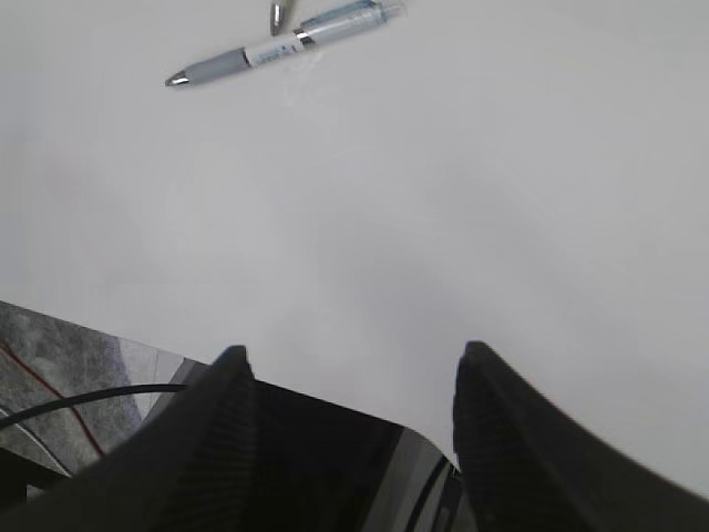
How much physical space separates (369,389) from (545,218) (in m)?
0.145

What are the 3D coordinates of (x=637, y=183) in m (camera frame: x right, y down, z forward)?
(0.151, -0.033, 0.294)

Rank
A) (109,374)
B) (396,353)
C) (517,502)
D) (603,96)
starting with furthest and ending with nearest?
1. (109,374)
2. (396,353)
3. (603,96)
4. (517,502)

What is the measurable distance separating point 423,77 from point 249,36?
4.27 inches

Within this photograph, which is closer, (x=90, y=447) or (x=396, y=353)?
(x=396, y=353)

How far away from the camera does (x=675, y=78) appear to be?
0.286 metres

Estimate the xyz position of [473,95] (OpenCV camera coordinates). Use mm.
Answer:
(66, -84, 306)

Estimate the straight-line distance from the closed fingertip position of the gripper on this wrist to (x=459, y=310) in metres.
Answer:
0.207

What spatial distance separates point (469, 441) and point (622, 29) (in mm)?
265

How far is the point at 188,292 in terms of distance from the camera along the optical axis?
13.84 inches

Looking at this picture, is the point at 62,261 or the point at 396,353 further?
the point at 62,261

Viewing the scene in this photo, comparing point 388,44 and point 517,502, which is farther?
point 388,44

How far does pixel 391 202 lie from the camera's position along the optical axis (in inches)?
12.61

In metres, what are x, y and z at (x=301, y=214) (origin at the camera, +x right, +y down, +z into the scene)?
(-0.033, -0.019, 0.332)

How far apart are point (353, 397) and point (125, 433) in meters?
1.059

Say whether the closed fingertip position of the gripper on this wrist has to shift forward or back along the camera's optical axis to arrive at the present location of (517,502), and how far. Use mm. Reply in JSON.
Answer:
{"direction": "back", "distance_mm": 39}

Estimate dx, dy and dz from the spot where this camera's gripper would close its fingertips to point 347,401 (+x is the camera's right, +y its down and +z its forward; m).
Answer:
(-0.004, 0.072, 0.216)

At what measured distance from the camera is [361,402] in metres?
0.335

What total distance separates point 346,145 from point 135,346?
1031 millimetres

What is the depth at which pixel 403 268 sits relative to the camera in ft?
1.058

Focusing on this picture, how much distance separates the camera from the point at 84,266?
1.197 ft

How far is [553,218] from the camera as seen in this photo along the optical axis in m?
0.304

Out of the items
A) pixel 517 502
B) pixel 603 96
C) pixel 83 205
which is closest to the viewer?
pixel 517 502

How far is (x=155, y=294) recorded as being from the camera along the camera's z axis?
0.356 m

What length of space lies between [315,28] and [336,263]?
0.449 ft

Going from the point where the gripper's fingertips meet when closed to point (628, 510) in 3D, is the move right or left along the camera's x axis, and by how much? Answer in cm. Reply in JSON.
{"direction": "right", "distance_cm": 3.2}

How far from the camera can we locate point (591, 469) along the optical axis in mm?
72
